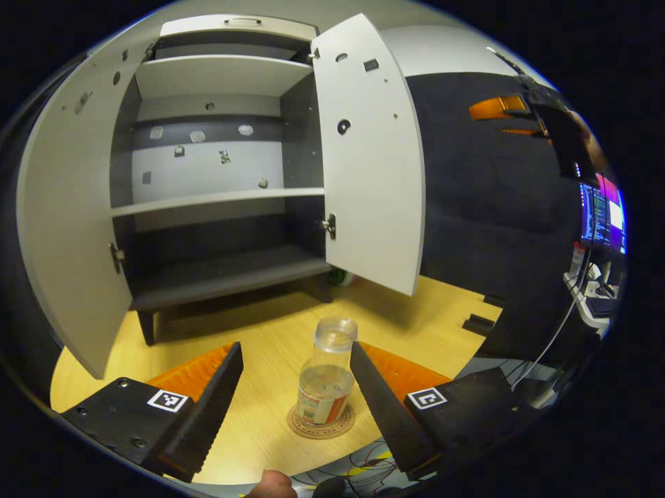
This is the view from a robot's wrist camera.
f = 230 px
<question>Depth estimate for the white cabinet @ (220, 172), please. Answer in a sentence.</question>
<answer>The estimated depth of the white cabinet @ (220, 172) from the camera is 57.5 centimetres.</answer>
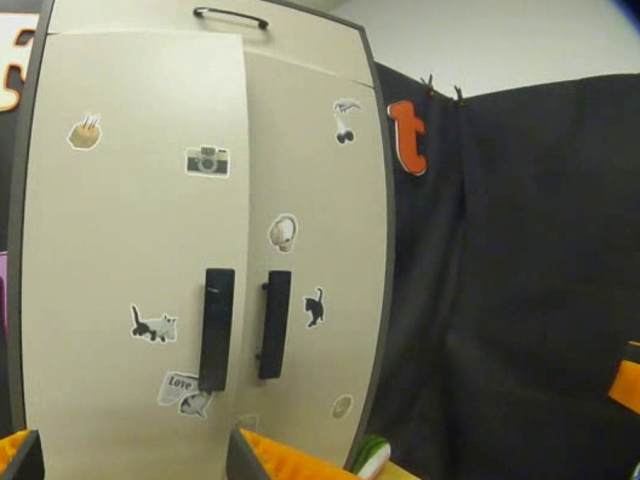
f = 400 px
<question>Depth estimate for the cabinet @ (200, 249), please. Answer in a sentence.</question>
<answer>The estimated depth of the cabinet @ (200, 249) from the camera is 38.2 centimetres.</answer>
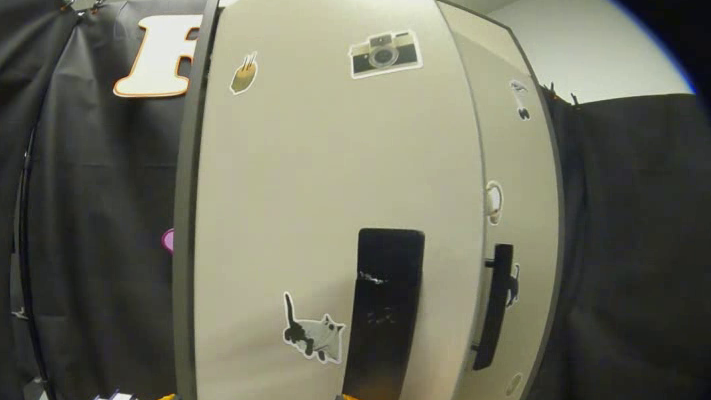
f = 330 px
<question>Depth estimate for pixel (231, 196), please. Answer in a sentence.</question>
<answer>The estimated depth of pixel (231, 196) from the camera is 24.6 centimetres.</answer>
